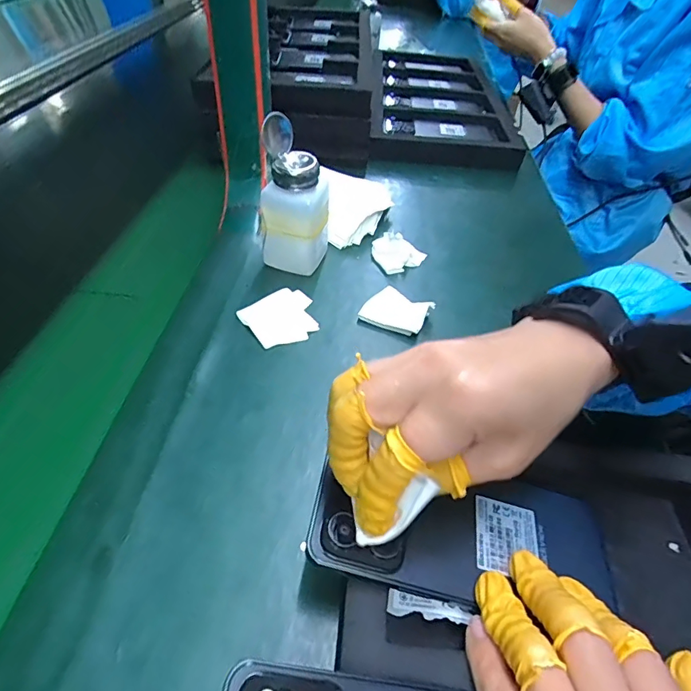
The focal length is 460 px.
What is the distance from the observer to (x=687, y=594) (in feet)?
0.82

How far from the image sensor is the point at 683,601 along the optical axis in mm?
247

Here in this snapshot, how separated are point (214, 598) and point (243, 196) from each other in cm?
37.6

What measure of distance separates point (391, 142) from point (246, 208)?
25.2cm

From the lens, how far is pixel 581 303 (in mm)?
238

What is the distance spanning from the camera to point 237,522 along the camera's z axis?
0.894ft

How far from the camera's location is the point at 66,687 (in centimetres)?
21.5

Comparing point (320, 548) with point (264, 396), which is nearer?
point (320, 548)

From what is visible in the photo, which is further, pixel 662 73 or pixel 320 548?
pixel 662 73

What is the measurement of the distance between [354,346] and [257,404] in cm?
9.9

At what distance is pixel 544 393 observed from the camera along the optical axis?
0.678ft

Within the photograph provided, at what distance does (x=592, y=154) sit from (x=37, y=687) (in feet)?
2.92

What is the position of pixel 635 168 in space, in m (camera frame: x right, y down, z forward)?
(0.463, -0.284, 0.734)

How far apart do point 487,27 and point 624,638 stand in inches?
35.42

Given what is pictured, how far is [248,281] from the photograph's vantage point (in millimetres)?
433

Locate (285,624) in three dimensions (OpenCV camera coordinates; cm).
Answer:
(-3.1, 14.5, 23.8)

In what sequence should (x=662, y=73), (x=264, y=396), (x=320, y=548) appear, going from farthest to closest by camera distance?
1. (x=662, y=73)
2. (x=264, y=396)
3. (x=320, y=548)

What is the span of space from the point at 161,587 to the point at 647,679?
22.4cm

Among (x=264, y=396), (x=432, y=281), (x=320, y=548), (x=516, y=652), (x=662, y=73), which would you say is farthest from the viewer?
(x=662, y=73)

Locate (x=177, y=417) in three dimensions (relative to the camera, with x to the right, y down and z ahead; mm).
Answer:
(-116, 50, 319)

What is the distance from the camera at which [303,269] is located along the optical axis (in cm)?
43.9

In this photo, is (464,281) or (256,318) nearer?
(256,318)

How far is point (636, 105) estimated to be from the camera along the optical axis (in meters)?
0.69
